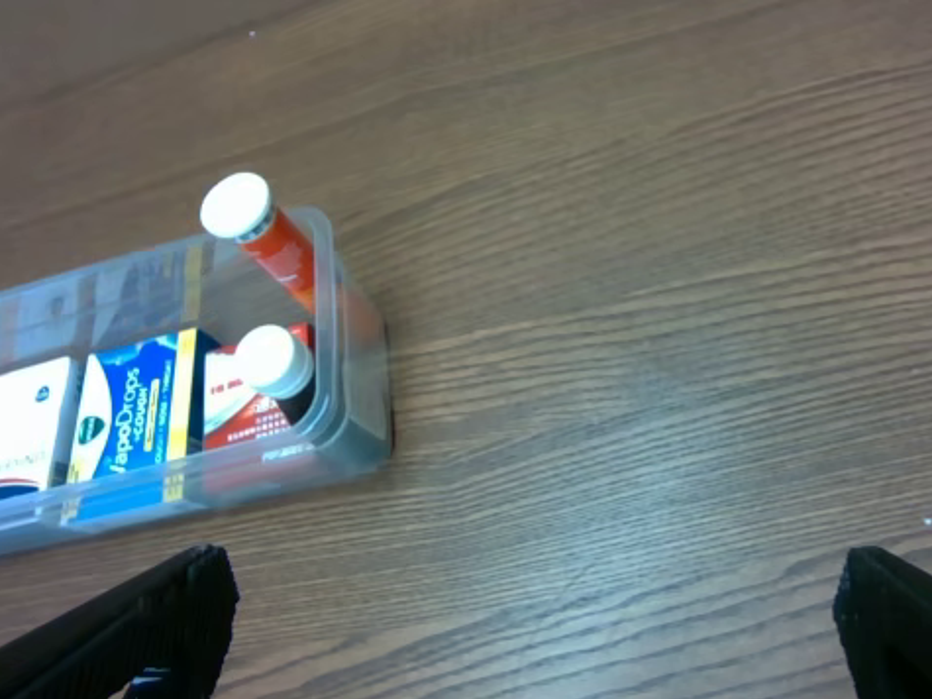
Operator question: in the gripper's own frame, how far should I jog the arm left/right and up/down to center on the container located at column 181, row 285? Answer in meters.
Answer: Left by 0.207 m and down by 0.050 m.
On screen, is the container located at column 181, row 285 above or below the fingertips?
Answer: Above.
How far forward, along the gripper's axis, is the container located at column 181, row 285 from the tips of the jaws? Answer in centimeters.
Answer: 28.6 cm.
